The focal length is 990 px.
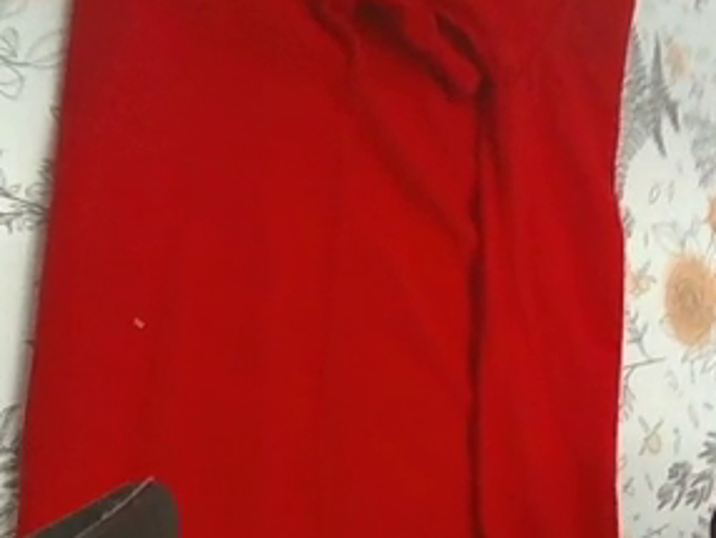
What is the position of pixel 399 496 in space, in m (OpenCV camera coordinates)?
(0.015, 0.084, 0.355)

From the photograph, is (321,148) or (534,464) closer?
(321,148)

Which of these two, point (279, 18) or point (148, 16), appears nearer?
point (148, 16)

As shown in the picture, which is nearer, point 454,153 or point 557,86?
point 454,153

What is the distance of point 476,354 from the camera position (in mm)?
386

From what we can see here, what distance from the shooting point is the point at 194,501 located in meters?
0.31

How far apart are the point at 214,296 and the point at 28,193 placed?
63mm

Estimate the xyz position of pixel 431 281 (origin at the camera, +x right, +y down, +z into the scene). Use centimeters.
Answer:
(2.9, 0.5, 37.7)

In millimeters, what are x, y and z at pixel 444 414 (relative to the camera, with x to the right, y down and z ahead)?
(33, 56, 372)

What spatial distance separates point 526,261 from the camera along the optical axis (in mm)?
405

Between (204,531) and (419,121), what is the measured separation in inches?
6.77

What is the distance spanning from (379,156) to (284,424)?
105mm

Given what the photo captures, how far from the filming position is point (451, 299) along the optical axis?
1.251 feet

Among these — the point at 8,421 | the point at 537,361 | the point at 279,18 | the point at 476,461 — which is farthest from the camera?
the point at 537,361

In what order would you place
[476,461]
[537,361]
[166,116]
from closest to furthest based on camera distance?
[166,116] < [476,461] < [537,361]

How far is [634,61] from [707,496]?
0.22 metres

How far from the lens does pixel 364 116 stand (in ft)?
1.20

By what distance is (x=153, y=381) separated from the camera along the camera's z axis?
30.7cm

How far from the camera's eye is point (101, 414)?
0.969 feet

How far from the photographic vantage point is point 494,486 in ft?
1.24

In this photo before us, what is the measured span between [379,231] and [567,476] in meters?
0.13

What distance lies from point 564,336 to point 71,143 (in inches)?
8.45

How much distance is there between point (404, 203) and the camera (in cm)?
37.3
